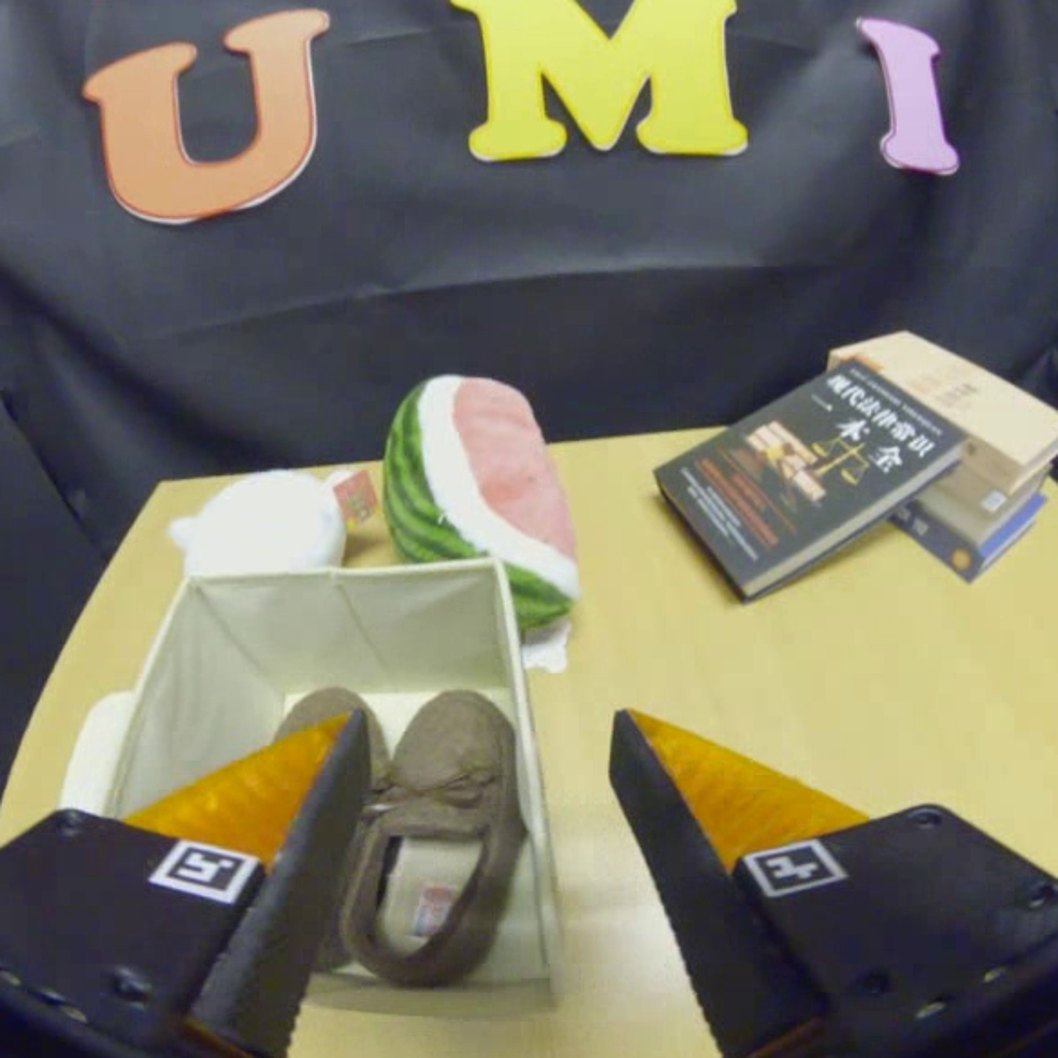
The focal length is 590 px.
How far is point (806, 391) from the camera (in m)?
0.55
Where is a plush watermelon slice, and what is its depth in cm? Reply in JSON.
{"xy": [470, 470], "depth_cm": 44.2}
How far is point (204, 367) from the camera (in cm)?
70.6
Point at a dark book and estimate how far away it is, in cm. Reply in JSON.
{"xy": [803, 476], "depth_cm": 48.8}
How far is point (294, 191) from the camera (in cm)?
60.1
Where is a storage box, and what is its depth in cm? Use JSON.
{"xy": [398, 634], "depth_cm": 34.6}
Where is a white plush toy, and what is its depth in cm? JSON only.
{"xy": [269, 525], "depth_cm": 45.2}
